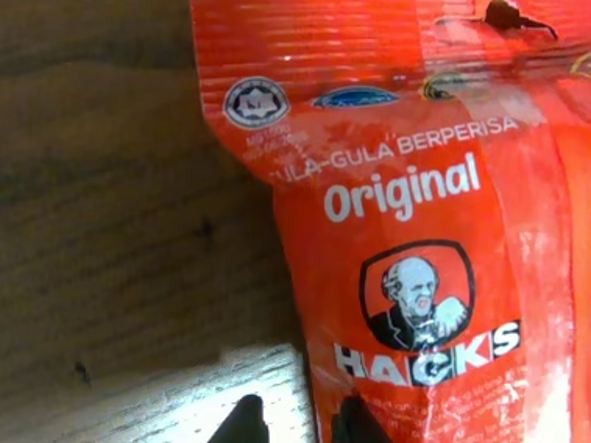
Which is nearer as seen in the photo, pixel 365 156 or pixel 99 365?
pixel 365 156

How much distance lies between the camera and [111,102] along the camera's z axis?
0.314ft

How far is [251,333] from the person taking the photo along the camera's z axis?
0.358 feet

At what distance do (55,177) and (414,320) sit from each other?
0.070 meters

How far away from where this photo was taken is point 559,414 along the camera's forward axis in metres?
0.089

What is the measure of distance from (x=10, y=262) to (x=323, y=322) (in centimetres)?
6.1

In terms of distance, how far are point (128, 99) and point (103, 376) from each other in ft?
0.183

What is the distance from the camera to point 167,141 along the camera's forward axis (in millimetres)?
99

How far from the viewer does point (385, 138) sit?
75 millimetres

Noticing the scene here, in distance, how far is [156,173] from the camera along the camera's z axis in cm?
10.0

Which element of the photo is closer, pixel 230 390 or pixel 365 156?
pixel 365 156

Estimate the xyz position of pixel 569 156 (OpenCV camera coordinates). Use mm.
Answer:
(42, -10, 78)

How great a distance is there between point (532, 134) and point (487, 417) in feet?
0.152

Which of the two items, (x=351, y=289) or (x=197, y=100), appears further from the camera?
(x=197, y=100)

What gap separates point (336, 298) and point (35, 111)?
0.064 metres

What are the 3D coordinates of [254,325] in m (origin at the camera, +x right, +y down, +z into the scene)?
(-0.009, 0.022, 0.109)

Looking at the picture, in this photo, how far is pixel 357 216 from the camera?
74 mm

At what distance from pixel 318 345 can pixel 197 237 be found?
1.34 inches

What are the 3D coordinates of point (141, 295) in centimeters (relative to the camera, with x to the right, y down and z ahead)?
(-3.1, 1.5, 10.2)

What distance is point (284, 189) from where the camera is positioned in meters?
0.080

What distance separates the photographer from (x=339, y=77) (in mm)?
93
